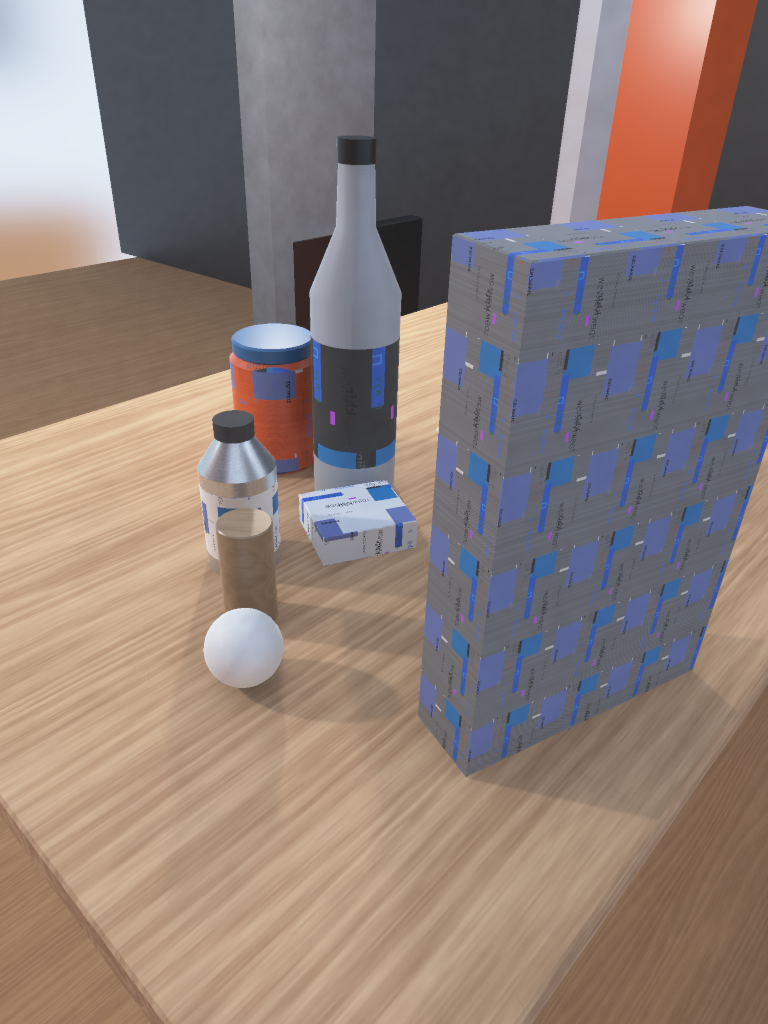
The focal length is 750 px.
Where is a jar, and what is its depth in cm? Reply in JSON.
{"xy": [276, 390], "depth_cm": 68.2}
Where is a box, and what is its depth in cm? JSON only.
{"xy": [357, 522], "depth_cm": 61.3}
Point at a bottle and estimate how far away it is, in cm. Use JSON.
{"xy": [236, 478], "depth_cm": 54.5}
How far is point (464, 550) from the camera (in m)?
0.37
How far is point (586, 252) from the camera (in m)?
0.30
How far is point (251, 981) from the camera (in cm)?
33.7
